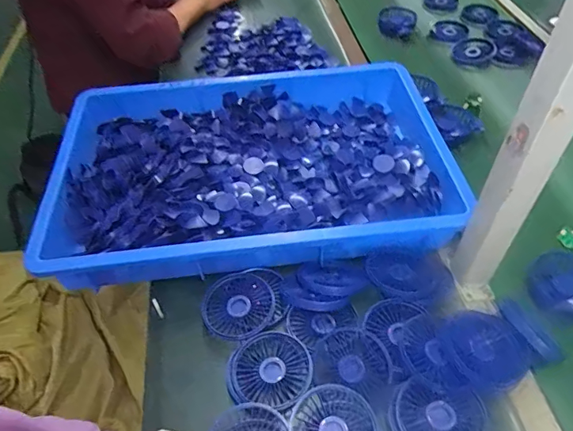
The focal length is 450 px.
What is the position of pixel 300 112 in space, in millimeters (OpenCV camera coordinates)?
(24, -174, 760)

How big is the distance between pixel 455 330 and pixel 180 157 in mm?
451

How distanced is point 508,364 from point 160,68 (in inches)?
36.89

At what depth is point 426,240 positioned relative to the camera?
572mm

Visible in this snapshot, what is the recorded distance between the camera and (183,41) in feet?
3.28

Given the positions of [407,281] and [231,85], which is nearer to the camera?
[407,281]

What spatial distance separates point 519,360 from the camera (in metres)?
0.47

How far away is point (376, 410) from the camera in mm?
460

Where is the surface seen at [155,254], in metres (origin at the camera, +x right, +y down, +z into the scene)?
(-0.159, 0.047, 0.542)

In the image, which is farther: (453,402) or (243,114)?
(243,114)

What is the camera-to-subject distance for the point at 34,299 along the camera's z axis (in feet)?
3.71

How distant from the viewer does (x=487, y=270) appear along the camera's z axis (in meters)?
0.53

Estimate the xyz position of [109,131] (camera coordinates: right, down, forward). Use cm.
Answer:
(-29.8, -14.1, 75.3)

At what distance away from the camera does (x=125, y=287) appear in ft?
3.88

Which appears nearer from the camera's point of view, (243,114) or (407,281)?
(407,281)

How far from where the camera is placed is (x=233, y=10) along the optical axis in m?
0.95

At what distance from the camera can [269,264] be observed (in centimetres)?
56.9

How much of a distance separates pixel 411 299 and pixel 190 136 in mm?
420

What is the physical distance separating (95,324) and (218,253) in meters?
0.79

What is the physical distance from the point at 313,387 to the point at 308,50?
64.9 cm

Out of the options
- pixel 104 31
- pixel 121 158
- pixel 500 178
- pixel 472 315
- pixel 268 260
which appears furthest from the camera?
pixel 104 31

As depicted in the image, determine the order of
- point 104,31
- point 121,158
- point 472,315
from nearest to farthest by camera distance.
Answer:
point 472,315 < point 121,158 < point 104,31

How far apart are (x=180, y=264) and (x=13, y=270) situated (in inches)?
30.19
